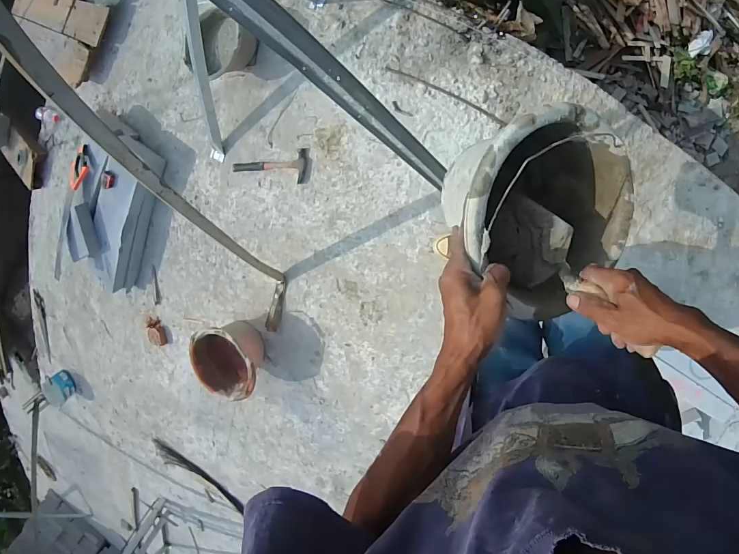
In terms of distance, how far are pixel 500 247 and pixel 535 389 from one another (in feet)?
0.663

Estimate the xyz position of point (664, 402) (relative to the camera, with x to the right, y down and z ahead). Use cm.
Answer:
(37.8, 17.3, 43.7)

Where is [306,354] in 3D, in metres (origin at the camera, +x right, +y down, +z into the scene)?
(-0.247, 0.293, 1.592)

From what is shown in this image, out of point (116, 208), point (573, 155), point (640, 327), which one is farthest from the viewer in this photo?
point (116, 208)

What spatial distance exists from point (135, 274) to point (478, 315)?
174.9cm

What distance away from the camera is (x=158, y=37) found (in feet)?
4.349

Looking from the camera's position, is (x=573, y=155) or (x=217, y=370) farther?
(x=217, y=370)

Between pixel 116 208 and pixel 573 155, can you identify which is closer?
pixel 573 155

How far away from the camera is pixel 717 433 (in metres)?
1.187

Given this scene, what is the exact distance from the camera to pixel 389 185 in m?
1.285

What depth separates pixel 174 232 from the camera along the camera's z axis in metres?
1.560

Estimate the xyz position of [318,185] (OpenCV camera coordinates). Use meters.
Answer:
(-0.174, -0.294, 1.345)

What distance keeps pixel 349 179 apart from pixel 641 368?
1.040 metres

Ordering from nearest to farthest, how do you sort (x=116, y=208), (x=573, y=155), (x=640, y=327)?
1. (x=640, y=327)
2. (x=573, y=155)
3. (x=116, y=208)

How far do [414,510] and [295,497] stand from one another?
99mm

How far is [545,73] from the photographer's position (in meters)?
1.049

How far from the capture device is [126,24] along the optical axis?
1316 millimetres

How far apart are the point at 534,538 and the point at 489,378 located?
43.7cm

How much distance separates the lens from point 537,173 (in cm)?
54.4

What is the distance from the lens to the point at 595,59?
13.685 feet

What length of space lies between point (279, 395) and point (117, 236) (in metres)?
0.933

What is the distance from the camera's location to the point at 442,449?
385mm

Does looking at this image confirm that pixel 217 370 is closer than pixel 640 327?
No
